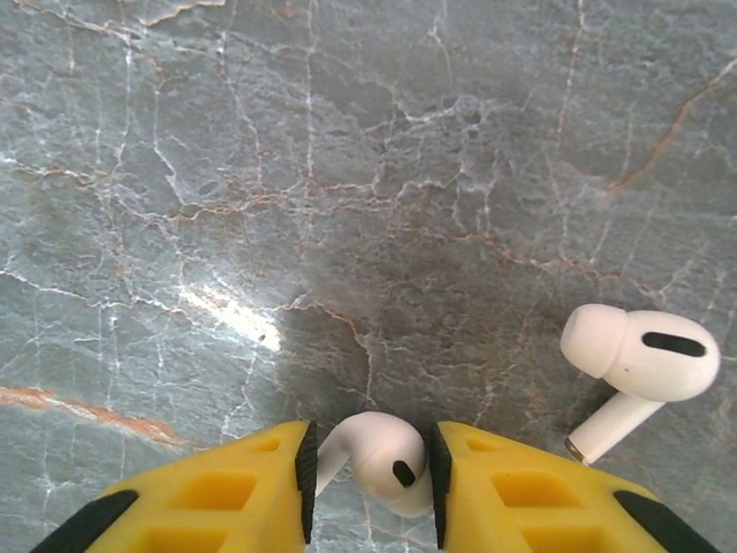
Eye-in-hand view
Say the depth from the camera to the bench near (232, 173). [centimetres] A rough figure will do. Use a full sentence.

The estimated depth of the bench near (232, 173) from the camera is 9 cm.

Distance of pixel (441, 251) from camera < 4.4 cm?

Nope

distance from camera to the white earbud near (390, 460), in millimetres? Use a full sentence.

The camera is separated from the white earbud near (390, 460) by 86 mm.

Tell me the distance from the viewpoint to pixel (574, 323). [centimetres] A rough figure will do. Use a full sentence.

Measured from the camera, pixel (574, 323) is 8 cm away.

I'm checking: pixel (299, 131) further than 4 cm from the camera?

Yep

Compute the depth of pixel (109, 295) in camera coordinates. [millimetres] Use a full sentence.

In this image, the depth of pixel (109, 295) is roughly 98 mm.

